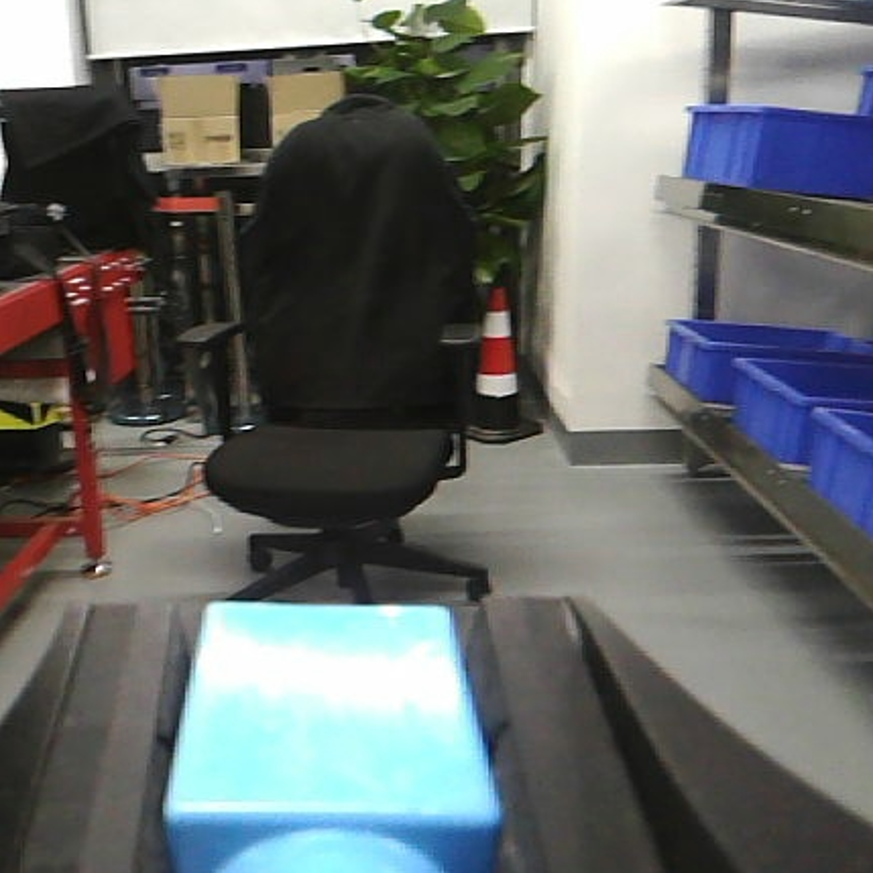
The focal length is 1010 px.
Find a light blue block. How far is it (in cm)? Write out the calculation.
Position in the image: (330, 794)
Edge pixels: (173, 762), (487, 762)
Apparent size = 487 - 173 = 314 px
True size ≈ 2.6 cm
Distance from the camera = focal length × true size / apparent size = 1010 × 2.6 / 314 = 8.4 cm
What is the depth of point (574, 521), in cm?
264.0
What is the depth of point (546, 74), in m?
3.255
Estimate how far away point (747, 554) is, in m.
2.396
